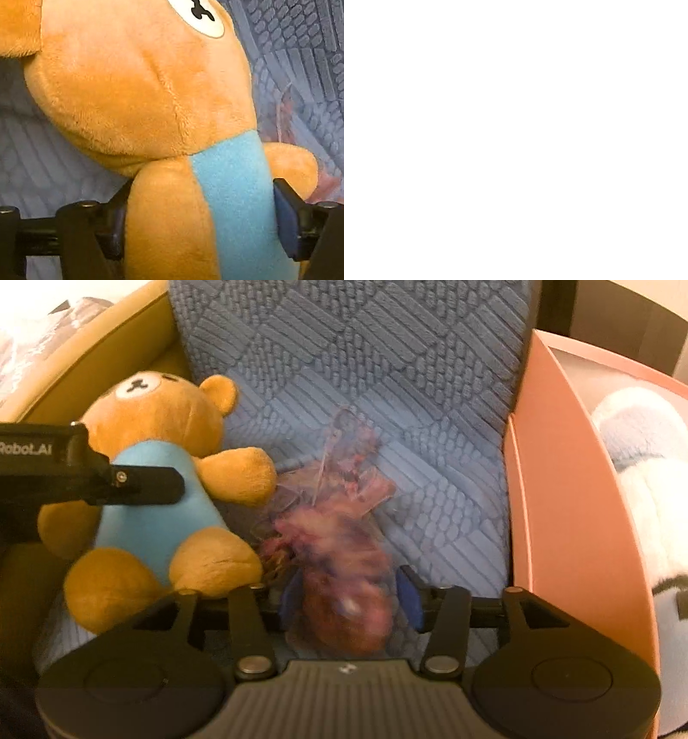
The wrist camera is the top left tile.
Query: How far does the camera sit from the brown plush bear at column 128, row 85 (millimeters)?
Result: 121 mm, roughly.
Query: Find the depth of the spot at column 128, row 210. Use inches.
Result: Estimated at 4.6 in.
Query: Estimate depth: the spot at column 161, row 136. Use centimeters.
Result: Its depth is about 12.6 cm.
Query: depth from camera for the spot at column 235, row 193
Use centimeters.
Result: That's 12.4 cm.
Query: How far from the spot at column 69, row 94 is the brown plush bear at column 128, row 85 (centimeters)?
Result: I'd say 2.0 cm.
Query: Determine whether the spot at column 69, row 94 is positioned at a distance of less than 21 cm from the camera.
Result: yes
